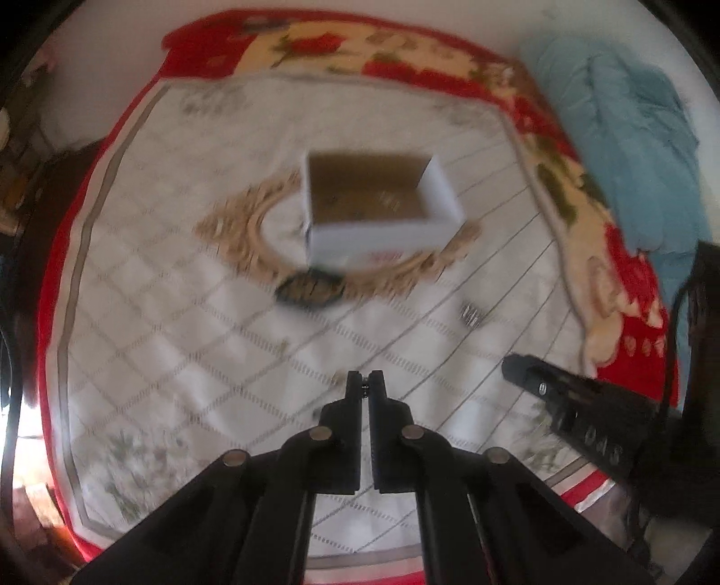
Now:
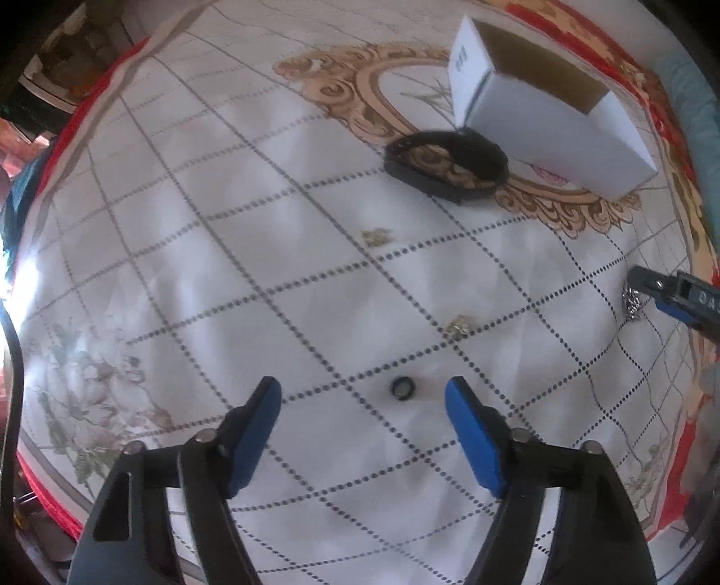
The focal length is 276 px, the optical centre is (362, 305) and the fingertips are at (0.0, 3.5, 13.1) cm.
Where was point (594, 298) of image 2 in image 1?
[430, 330]
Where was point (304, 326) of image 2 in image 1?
[262, 398]
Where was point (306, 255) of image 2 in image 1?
[251, 365]
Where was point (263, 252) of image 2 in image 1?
[230, 368]
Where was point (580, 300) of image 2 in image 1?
[417, 335]
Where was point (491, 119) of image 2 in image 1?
[326, 250]
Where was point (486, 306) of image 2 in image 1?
[349, 364]
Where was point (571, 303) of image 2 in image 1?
[410, 340]
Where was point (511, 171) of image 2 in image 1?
[353, 270]
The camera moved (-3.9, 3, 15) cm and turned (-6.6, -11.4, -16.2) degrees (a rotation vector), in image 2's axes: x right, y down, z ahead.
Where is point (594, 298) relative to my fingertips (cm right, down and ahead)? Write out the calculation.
Same point in image 1: (430, 330)
Lens distortion: too large to triangulate
Depth by eye ≈ 15.3 cm
Right of the camera ≈ 17.5 cm
Down from the camera ≈ -0.6 cm
From the fingertips = (right, down, depth) - fingertips = (17.5, -0.6, 15.3) - (0.0, 3.5, 13.1) = (17.5, -4.1, 2.2) cm
Between the fingers? no
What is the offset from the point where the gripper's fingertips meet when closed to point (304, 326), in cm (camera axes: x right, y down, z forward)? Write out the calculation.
Same point in image 1: (262, 398)
Lens distortion: too large to triangulate
Depth by eye ≈ 14.1 cm
Right of the camera = (x - centre x) · depth / focal length = (304 - 362) · 14.1 / 276 = -3.0 cm
Down from the camera = (y - centre y) · depth / focal length = (326 - 305) · 14.1 / 276 = 1.1 cm
From the fingertips = (right, down, depth) - fingertips = (-3.0, 1.1, 14.1) - (0.0, 3.5, 13.1) = (-3.0, -2.4, 1.0) cm
Between the fingers? no
